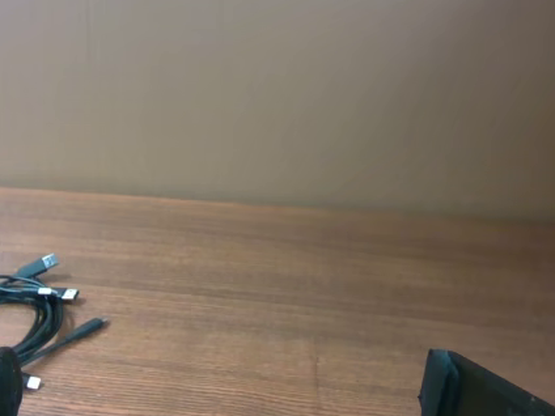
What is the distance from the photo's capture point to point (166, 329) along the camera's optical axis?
37.0 cm

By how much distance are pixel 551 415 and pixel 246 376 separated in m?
0.290

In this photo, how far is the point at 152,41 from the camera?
548 millimetres

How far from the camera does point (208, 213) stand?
59.2 centimetres

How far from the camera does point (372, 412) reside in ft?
1.041

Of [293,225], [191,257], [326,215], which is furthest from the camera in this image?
[326,215]

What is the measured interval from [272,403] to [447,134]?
0.468 meters

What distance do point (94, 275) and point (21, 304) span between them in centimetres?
7.7

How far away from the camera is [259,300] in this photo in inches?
16.72

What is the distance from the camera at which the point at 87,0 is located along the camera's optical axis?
521 millimetres

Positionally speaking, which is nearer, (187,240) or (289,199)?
(187,240)

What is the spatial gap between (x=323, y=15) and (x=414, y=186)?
0.279 m

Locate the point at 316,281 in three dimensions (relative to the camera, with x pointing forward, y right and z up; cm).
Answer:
(46.6, 4.0, -8.0)

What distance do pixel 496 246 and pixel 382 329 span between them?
0.268 m

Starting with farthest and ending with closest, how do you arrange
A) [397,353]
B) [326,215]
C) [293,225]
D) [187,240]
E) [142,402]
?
[326,215]
[293,225]
[187,240]
[397,353]
[142,402]

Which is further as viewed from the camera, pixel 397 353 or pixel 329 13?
pixel 329 13

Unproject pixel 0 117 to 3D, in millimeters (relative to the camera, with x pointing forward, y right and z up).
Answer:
(573, -401, 133)

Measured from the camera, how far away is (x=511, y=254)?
1.881 feet

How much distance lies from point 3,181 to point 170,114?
28.9cm

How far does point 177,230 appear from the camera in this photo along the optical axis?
539 mm

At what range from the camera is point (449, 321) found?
0.430 m

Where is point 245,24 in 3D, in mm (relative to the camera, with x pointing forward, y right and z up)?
(550, -43, 238)

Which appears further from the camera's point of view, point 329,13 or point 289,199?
point 289,199
